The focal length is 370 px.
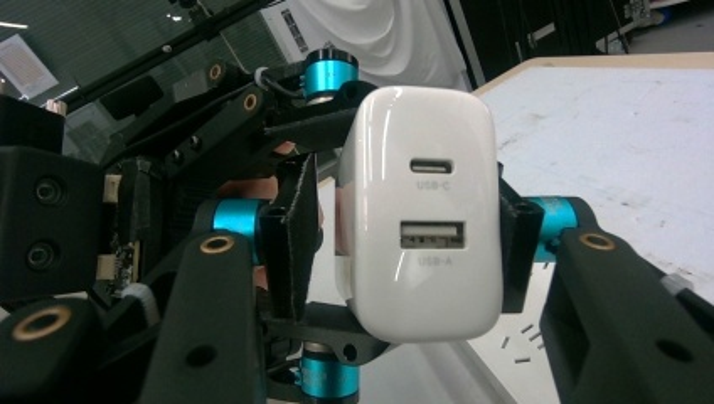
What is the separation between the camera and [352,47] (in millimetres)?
1715

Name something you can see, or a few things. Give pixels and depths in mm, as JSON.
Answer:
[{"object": "white charger", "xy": [421, 127], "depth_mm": 74}]

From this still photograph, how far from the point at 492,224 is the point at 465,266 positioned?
10 millimetres

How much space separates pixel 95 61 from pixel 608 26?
240.9 cm

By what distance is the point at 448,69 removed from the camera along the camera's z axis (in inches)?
65.70

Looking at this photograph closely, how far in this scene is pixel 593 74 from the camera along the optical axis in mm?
480

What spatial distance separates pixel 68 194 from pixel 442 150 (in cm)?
11.8

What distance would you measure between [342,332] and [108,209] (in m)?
0.097

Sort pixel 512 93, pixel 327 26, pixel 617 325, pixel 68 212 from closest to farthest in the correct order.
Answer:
1. pixel 617 325
2. pixel 68 212
3. pixel 512 93
4. pixel 327 26

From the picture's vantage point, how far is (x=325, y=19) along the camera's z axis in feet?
5.494

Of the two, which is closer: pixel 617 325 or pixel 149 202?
pixel 617 325

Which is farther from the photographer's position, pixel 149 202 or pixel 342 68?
pixel 149 202

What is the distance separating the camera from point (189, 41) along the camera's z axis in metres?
1.410

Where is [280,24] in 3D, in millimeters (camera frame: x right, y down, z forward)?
(-360, -836, 1721)

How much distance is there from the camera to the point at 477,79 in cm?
169.0

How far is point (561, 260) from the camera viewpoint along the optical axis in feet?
0.218

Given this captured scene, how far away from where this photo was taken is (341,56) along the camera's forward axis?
0.096 m

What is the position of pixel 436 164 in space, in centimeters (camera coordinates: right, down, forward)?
(1.6, -0.8, 7.4)
